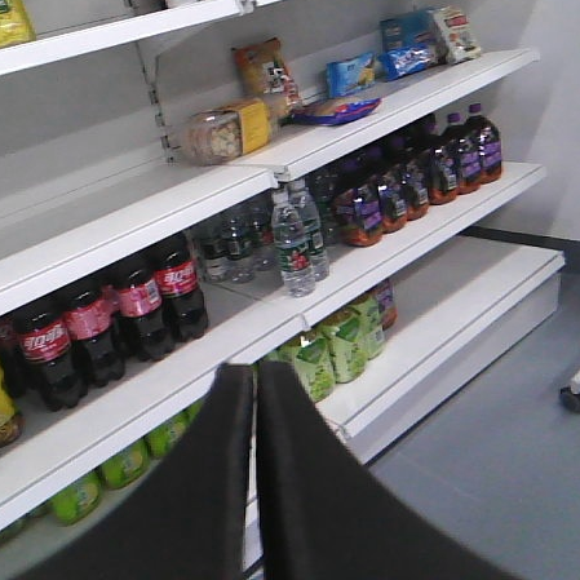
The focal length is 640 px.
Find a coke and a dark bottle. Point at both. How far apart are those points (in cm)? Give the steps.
Coke: at (96, 357), depth ~ 111.9 cm
Dark bottle: at (177, 279), depth ~ 117.0 cm
Gap across the image ~ 19.0 cm
Depth gap = 117.0 - 111.9 = 5.1 cm
Distance = sqrt(gap across the image**2 + depth gap**2) = sqrt(19.0**2 + 5.1**2) = 19.7 cm
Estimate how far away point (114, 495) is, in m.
1.246
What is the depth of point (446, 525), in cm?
122.6
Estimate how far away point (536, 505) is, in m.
1.223
